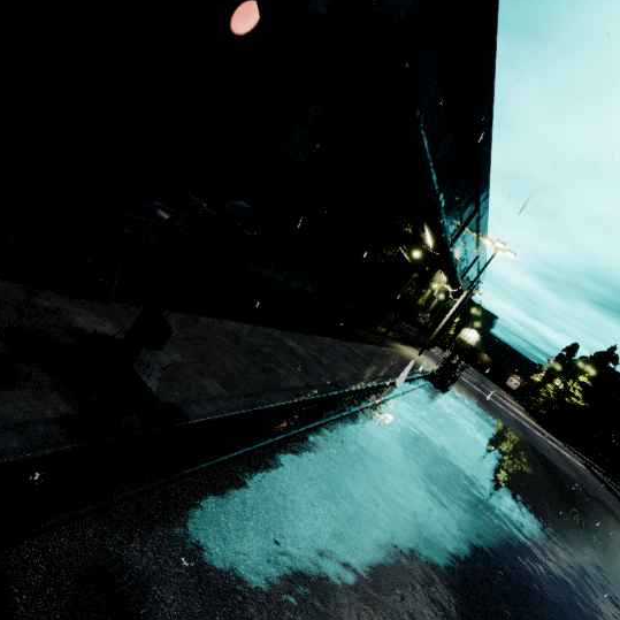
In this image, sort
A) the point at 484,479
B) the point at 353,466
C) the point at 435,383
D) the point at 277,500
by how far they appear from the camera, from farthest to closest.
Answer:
the point at 435,383 → the point at 484,479 → the point at 353,466 → the point at 277,500

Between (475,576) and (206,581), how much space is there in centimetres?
422

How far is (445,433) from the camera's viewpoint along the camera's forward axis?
11704mm

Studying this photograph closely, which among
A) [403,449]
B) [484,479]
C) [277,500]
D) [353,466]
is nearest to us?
[277,500]

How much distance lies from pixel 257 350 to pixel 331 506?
3258mm

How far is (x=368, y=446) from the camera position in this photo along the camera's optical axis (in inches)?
271

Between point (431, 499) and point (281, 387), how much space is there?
134 inches

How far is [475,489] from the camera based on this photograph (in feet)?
27.8

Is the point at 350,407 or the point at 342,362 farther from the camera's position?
the point at 342,362

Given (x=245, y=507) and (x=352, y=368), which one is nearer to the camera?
(x=245, y=507)

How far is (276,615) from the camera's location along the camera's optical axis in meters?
2.85

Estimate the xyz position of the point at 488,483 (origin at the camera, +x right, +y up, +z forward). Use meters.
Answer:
(4.74, -4.63, 9.53)

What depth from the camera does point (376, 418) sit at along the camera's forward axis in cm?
872

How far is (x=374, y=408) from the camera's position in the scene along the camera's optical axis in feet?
30.4

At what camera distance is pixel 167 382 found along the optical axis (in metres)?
4.28

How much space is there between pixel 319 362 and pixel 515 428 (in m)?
24.9

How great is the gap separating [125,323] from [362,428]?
194 inches

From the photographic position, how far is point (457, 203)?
1971 cm

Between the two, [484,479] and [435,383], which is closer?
[484,479]

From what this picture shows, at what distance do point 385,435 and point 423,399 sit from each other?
7155 mm

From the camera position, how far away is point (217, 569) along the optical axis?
115 inches

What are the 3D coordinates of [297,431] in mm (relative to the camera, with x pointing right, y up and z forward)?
(-174, -1857, 5564)

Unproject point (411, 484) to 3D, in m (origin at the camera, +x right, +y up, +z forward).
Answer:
(1.83, -3.15, 6.51)
